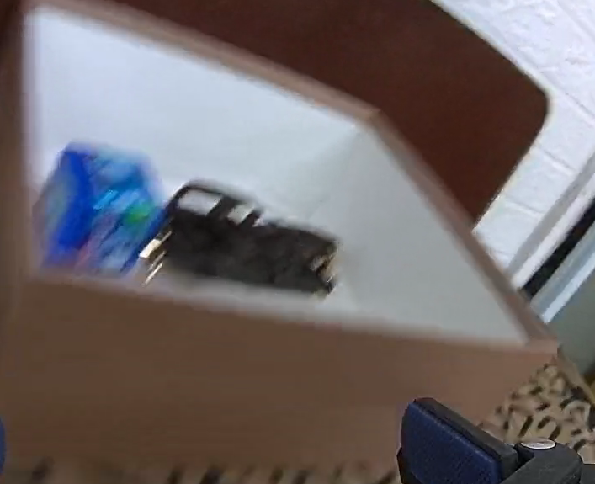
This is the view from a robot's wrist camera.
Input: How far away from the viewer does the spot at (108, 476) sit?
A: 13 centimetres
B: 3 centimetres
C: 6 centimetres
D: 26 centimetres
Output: D
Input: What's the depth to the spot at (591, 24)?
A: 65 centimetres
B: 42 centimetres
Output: A
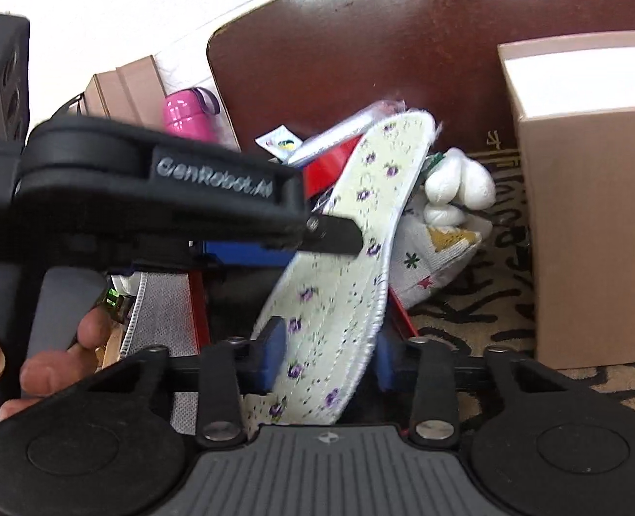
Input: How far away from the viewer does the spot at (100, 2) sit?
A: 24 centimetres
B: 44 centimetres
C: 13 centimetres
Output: B
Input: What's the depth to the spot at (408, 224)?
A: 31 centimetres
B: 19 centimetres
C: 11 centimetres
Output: B
